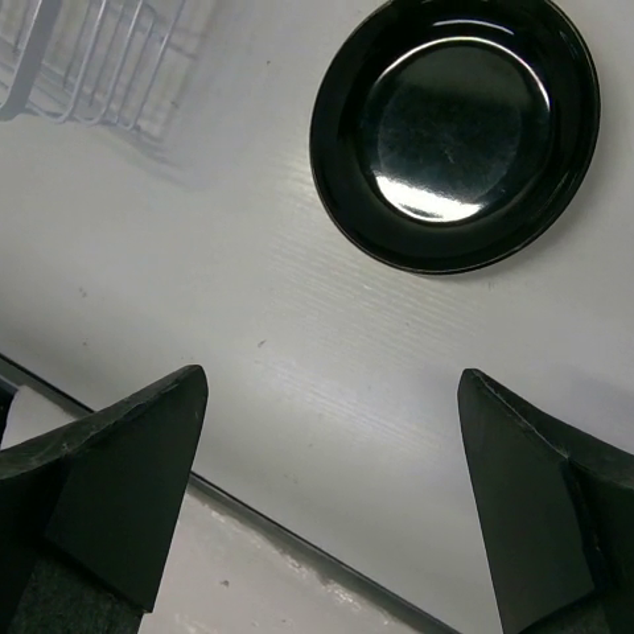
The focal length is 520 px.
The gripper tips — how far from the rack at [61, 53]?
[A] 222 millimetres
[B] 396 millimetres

B

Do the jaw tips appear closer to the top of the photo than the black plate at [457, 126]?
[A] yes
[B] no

B

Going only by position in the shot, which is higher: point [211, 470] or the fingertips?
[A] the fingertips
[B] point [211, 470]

A

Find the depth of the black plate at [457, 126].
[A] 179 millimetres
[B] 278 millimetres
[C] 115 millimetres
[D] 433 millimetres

B

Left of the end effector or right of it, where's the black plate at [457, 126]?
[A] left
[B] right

B

